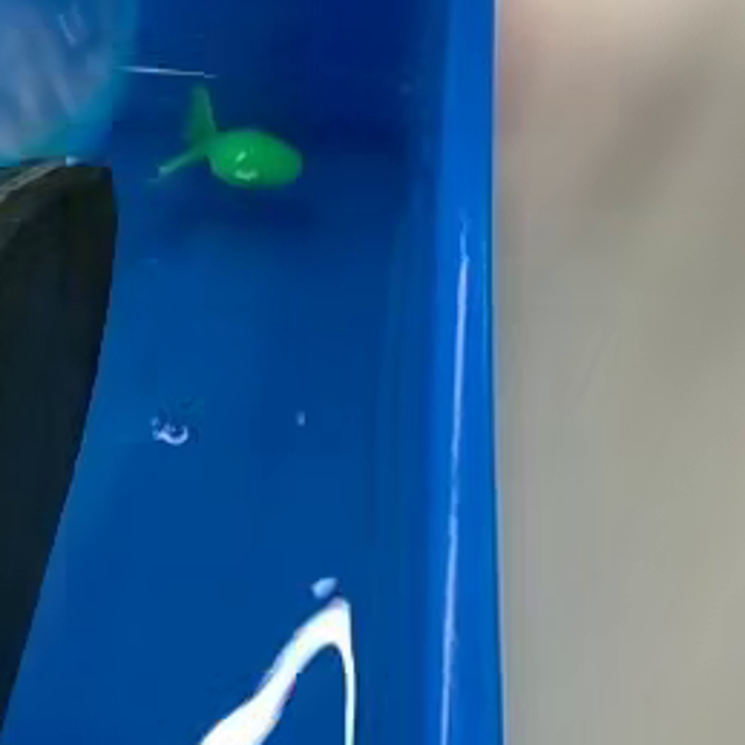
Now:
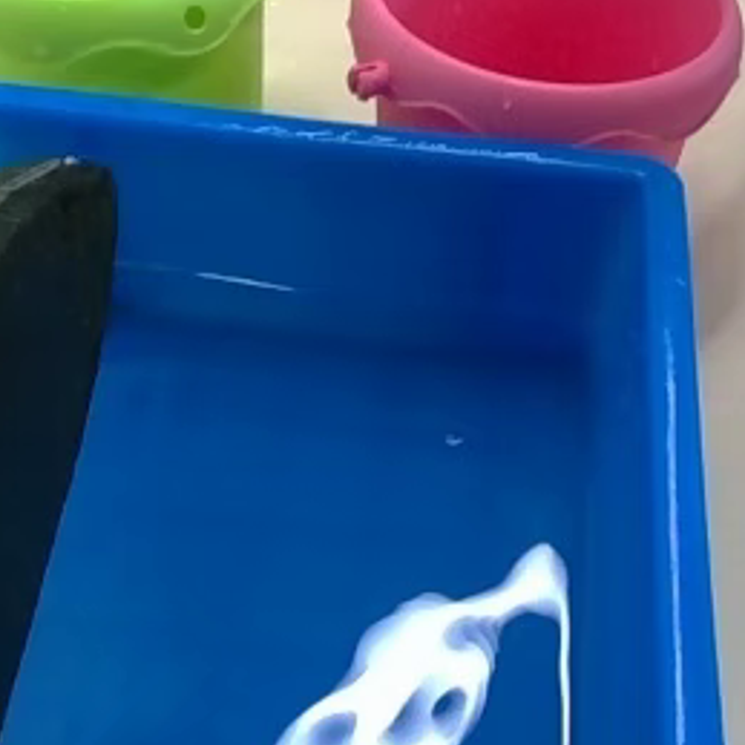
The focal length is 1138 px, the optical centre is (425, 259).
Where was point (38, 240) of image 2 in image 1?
on the gripper
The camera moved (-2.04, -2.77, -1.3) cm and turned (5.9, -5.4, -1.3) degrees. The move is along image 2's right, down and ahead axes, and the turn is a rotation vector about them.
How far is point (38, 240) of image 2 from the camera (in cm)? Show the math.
Match in image 1: it moves with the camera, so can't triangulate
Depth by eye: about 7.8 cm
